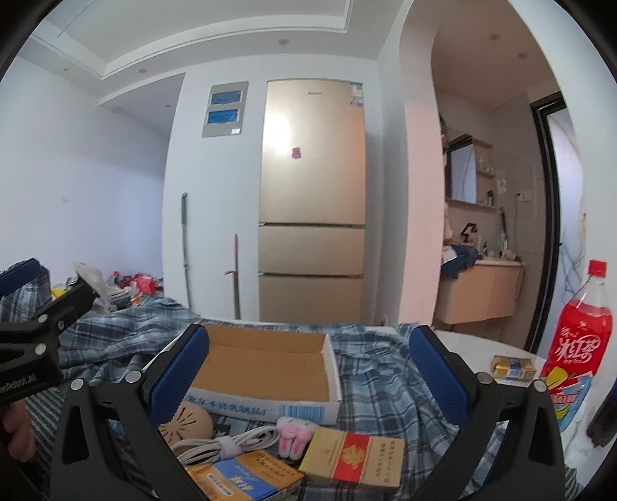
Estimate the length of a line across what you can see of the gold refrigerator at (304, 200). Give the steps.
Actual size ≈ 51.2 cm
Edges: (260, 199), (365, 203)
Size in the image = sqrt((365 - 260)^2 + (203 - 199)^2) = 105 px
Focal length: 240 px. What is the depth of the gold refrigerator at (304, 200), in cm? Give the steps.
Depth = focal length * actual size / size in the image = 240 * 51.2 / 105 = 117.0 cm
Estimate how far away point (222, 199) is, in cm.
161.6
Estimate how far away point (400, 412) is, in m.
0.232
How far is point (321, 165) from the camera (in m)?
1.091
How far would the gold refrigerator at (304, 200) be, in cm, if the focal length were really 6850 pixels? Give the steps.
Depth = focal length * actual size / size in the image = 6850 * 51.2 / 105 = 3340.2 cm
